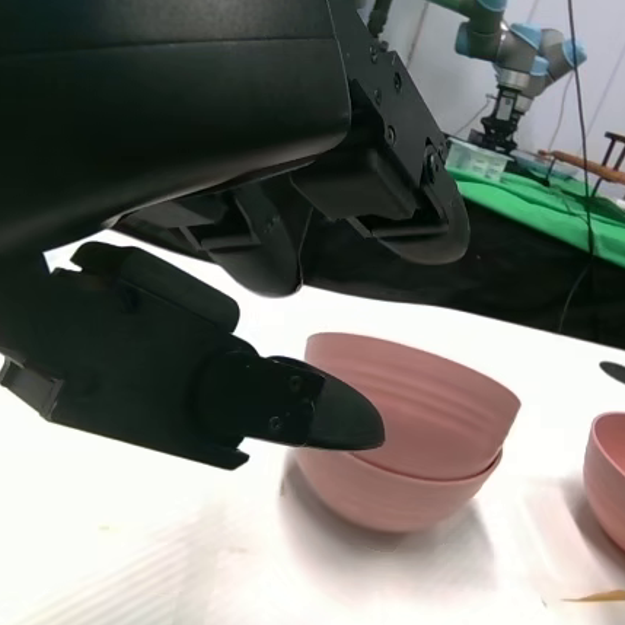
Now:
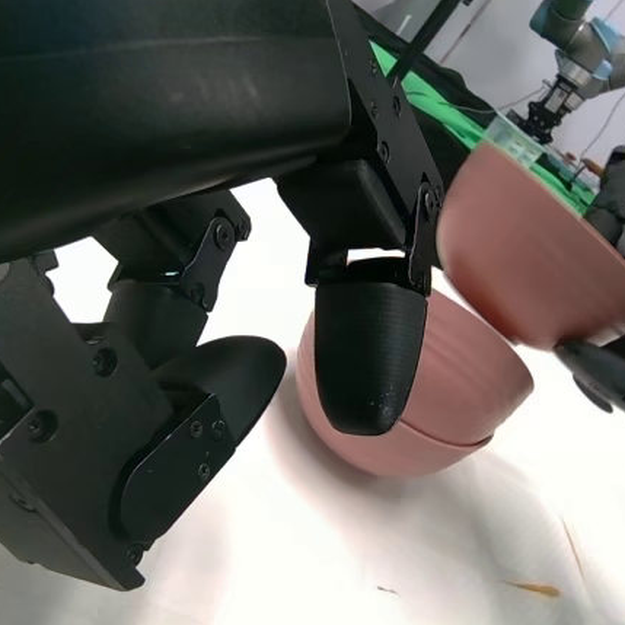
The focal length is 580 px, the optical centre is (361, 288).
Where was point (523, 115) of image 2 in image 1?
[481, 131]
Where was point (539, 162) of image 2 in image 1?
[508, 170]
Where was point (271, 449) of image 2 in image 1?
[288, 537]
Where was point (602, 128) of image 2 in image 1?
[559, 121]
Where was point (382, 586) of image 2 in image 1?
out of view
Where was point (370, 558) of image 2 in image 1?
[413, 617]
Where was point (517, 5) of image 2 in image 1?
[443, 36]
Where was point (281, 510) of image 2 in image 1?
[309, 595]
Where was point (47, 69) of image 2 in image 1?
on the gripper
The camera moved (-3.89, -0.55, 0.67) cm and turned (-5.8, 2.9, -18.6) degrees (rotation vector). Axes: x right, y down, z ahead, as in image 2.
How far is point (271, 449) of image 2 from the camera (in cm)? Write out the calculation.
Match in image 1: (288, 537)
Lens distortion: small
Corrected for the turn = (288, 537) rotated by (5.8, -2.9, 18.6) degrees = (197, 434)
Shift in x = 197 − 271 = -74 px
Pixels from centre = 197 − 361 = -164 px
Depth = (focal length × move right − pixels from centre × move ahead) ÷ shift = (580 × (-3.89) − (-164) × 0.67) ÷ (-74) = (-2256.2 − (-109.88)) ÷ (-74) = -2146.32 ÷ (-74) = 29.0 cm
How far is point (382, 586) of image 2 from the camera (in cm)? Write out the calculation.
Match in image 1: out of view, so can't triangulate
Estimated depth ≈ 26.1 cm
